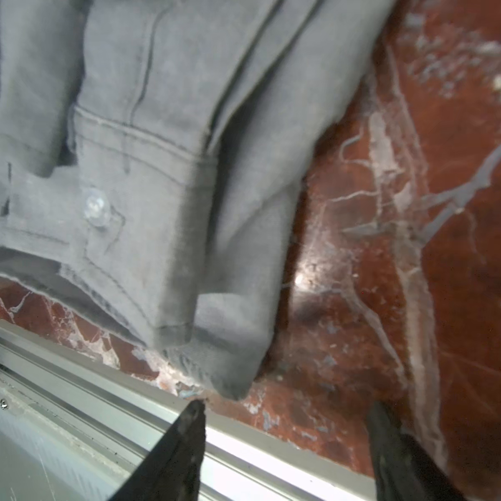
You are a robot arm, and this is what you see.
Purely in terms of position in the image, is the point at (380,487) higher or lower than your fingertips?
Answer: Lower.
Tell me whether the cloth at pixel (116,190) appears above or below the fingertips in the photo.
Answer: Above.
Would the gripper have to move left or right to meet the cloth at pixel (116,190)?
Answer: Left.
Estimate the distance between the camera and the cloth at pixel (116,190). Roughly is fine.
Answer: About 0.08 m.
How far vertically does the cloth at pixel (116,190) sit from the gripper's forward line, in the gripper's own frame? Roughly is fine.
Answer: 0.07 m up.
